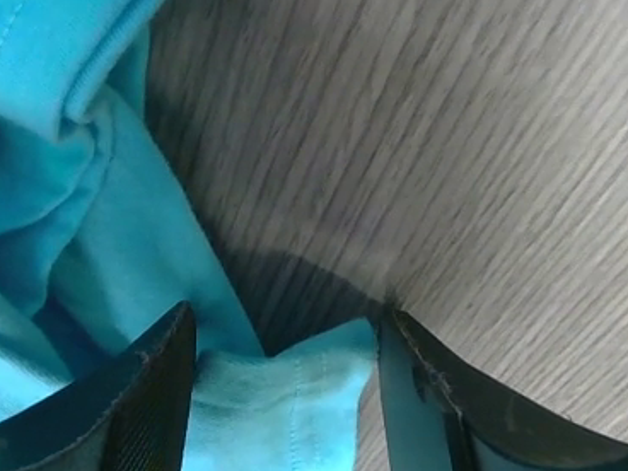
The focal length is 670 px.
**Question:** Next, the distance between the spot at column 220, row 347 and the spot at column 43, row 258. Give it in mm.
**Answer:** About 44 mm.

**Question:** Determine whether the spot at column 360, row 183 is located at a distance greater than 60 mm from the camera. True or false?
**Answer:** True.

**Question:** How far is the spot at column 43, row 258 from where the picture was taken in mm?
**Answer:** About 133 mm.

